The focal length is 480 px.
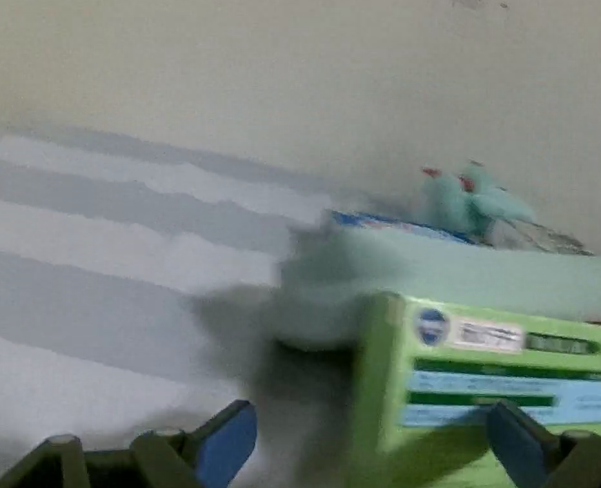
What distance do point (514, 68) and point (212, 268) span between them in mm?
364

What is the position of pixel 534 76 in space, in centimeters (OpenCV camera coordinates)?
(23.5, -18.3, 43.4)

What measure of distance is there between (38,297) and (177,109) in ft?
0.90

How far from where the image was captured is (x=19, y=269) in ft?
0.75

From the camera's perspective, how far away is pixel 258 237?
324 millimetres

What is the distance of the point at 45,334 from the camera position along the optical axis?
194mm

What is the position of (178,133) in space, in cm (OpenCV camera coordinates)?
(-12.1, -10.8, 44.9)

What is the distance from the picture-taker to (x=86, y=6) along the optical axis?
0.39 m

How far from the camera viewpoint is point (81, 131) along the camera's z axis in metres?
0.42

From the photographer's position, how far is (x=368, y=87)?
44.2cm

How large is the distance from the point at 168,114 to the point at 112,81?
6.8 cm

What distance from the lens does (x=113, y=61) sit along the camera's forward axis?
41.4 cm

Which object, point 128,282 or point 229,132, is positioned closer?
point 128,282

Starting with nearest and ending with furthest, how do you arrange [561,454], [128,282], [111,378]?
[561,454] < [111,378] < [128,282]

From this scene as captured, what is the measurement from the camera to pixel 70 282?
9.11 inches

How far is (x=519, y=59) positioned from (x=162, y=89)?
13.84 inches

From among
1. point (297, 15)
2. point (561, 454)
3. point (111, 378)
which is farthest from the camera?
point (297, 15)

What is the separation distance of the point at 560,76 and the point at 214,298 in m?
0.42

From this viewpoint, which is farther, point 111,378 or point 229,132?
point 229,132

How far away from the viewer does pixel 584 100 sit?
0.44 metres

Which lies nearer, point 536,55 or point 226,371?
point 226,371

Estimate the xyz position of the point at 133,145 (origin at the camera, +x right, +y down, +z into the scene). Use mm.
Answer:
(-158, -94, 425)

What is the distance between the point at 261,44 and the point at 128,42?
0.13 m
